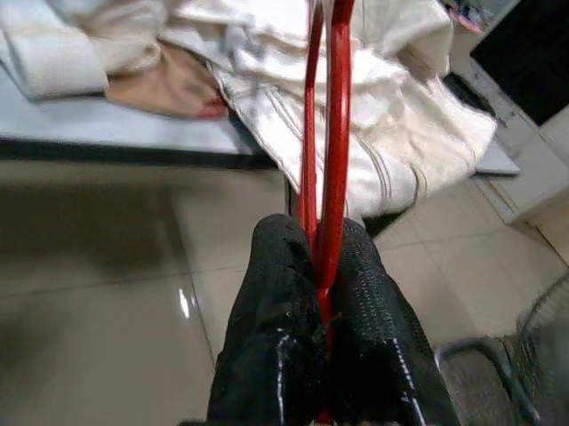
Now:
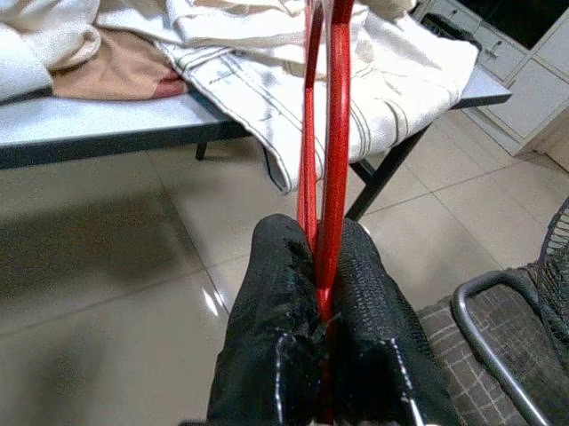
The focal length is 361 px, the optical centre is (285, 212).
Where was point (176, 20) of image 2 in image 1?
[231, 49]
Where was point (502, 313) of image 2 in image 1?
[473, 382]
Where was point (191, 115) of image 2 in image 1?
[227, 141]
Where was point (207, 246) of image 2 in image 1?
[195, 251]
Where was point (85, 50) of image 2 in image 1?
[144, 61]
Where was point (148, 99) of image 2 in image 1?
[191, 118]
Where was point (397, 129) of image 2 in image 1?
[416, 193]
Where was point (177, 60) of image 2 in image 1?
[225, 87]
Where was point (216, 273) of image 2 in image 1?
[199, 280]
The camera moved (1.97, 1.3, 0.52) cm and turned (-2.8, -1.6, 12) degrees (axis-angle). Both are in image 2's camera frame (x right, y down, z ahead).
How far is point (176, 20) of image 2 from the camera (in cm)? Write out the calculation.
Match in image 1: (231, 49)
Lens distortion: small
Corrected for the turn = (231, 49) rotated by (2.8, 1.6, -12) degrees = (205, 42)
Disparity in x = 205 - 176 = 29 px
Pixels from centre = 205 - 285 = -80 px
Depth = (focal length · move right - pixels from centre · move ahead) / disparity = (361 · 1.97 - (-80) · 0.52) / 29 = (711.17 - (-41.6)) / 29 = 752.77 / 29 = 26.0 cm
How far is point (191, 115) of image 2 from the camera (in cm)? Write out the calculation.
Match in image 1: (227, 141)
Lens distortion: small
Corrected for the turn = (227, 141) rotated by (2.8, 1.6, -12) degrees = (221, 136)
Disparity in x = 221 - 191 = 30 px
Pixels from centre = 221 - 285 = -64 px
Depth = (focal length · move right - pixels from centre · move ahead) / disparity = (361 · 1.97 - (-64) · 0.52) / 30 = (711.17 - (-33.28)) / 30 = 744.45 / 30 = 24.8 cm
